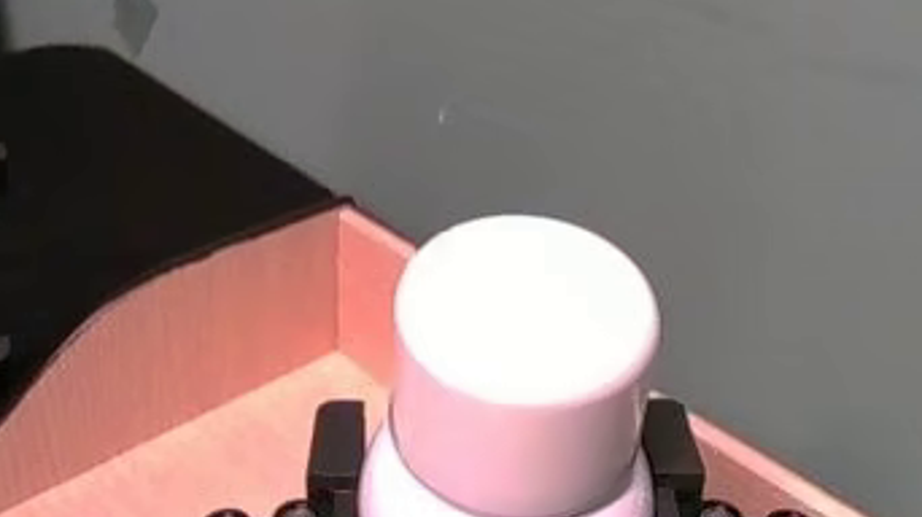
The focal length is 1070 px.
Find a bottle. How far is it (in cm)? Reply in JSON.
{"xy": [502, 499], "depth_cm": 12.9}
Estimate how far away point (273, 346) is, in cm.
33.7
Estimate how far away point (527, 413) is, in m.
0.122
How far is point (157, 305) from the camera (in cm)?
30.0
